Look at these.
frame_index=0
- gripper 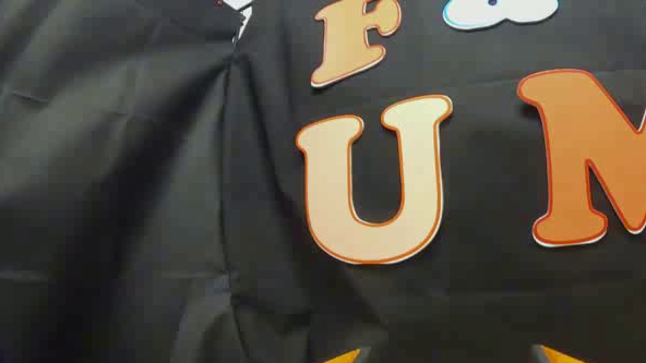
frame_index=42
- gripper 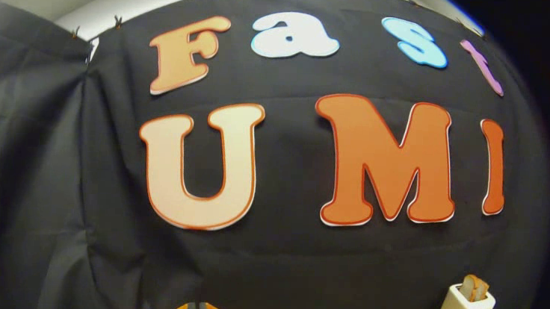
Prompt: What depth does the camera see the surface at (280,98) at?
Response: 0.559 m

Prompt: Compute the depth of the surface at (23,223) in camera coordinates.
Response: 0.353 m

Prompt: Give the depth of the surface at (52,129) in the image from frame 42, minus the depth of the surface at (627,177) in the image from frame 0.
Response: 0.167 m

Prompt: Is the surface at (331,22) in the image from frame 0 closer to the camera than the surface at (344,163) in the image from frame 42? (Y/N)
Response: N

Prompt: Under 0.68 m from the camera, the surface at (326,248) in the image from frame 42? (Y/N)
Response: Y

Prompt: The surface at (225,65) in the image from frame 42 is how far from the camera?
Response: 0.622 m

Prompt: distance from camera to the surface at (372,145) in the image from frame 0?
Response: 0.657 m

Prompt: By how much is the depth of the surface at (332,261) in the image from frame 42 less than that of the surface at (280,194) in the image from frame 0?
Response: 0.353 m

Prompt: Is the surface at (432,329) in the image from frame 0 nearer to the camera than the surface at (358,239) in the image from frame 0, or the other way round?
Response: the surface at (432,329) in the image from frame 0

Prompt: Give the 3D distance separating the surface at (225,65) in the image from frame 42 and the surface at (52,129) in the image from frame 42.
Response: 0.615 m

